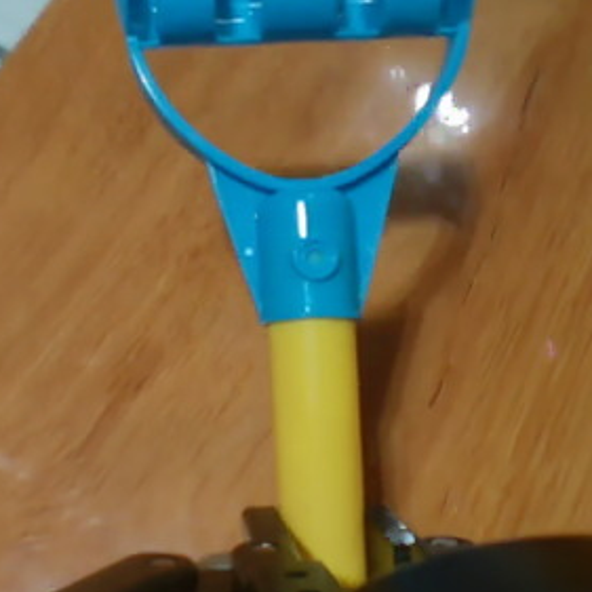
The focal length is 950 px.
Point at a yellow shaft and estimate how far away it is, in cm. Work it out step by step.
Position in the image: (314, 376)
Edges: (277, 456), (361, 451)
Size in the image = sqrt((361 - 277)^2 + (456 - 451)^2) = 84 px
Real size ≈ 1.5 cm
Distance = focal length * real size / size in the image = 950 * 1.5 / 84 = 17.0 cm
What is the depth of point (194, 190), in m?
0.327
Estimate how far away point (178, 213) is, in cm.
32.5
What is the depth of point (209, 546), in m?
0.286
